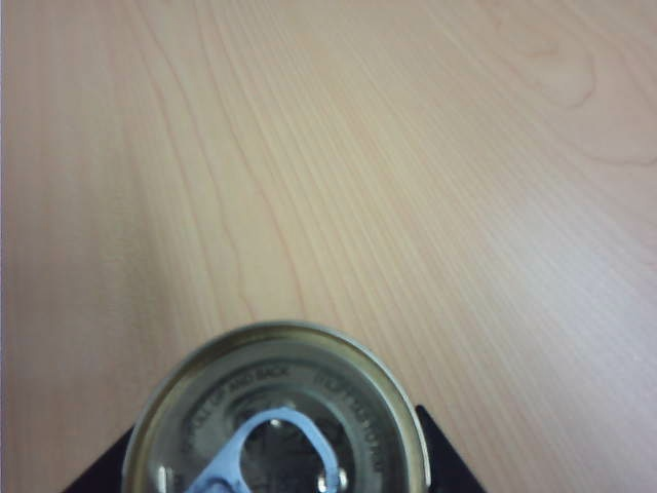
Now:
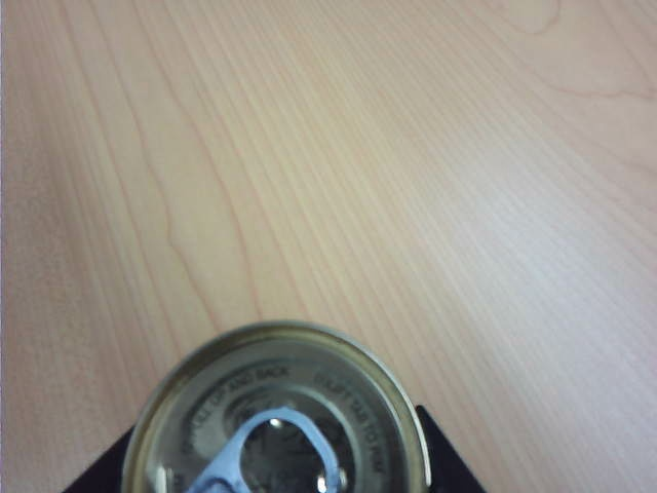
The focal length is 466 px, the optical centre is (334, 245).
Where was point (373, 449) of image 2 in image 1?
moved
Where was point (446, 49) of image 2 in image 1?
[486, 124]
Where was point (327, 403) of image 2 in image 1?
moved
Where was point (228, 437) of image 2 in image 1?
moved
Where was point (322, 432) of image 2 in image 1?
moved
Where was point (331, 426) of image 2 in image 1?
moved
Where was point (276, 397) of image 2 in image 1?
moved
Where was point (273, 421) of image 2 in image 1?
moved
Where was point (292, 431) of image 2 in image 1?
moved
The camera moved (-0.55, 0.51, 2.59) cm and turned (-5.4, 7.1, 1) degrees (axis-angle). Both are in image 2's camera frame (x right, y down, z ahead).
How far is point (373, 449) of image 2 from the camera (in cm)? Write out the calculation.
In image 1: it moved, so can't triangulate
Depth by eye ≈ 8.7 cm
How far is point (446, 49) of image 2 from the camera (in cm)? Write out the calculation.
In image 1: (486, 124)
Lens distortion: small
With the camera's turn undone = (486, 124) rotated by (5.4, -7.1, -1) degrees = (425, 78)
Shift in y = 78 - 49 = 29 px
Pixels from centre = 78 - 245 = -167 px
Depth = (focal length · move down - pixels from centre · move ahead) / shift = (466 · 0.51 - (-167) · 2.59) / 29 = (237.66 - (-432.53)) / 29 = 670.19 / 29 = 23.1 cm
